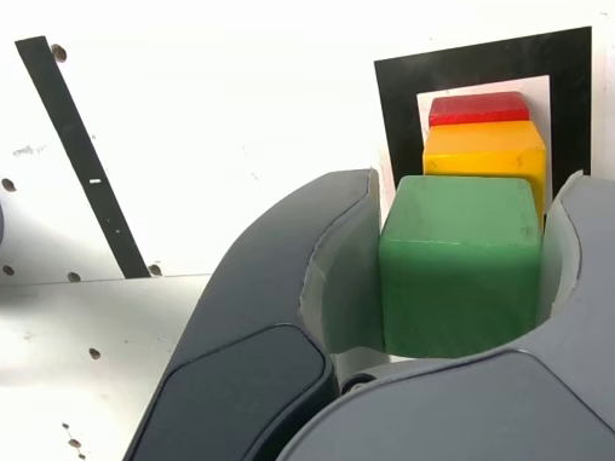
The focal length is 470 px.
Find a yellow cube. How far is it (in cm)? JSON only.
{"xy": [507, 150], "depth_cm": 15.3}
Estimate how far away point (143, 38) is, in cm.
23.8
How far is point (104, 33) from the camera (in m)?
0.24
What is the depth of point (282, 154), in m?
0.25
